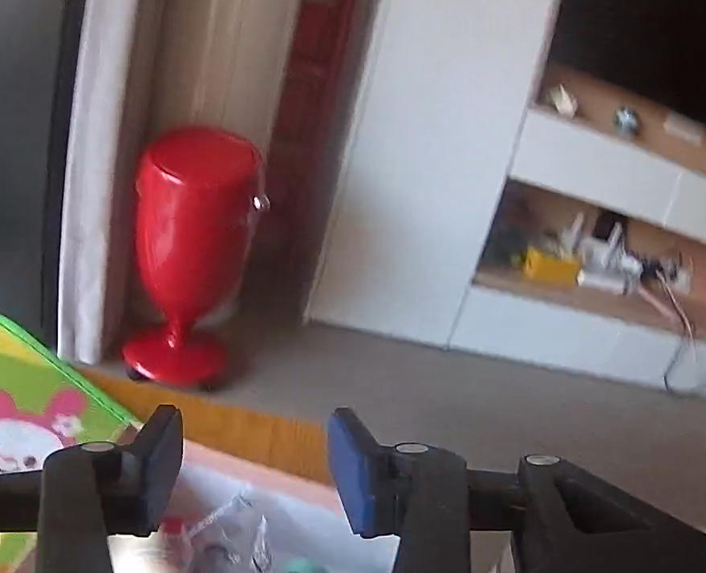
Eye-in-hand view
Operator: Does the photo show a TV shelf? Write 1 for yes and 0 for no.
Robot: 1
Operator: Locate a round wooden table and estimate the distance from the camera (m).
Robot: not in this picture
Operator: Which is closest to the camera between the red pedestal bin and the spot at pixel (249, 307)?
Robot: the red pedestal bin
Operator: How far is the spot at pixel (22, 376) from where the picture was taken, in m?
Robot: 0.44m
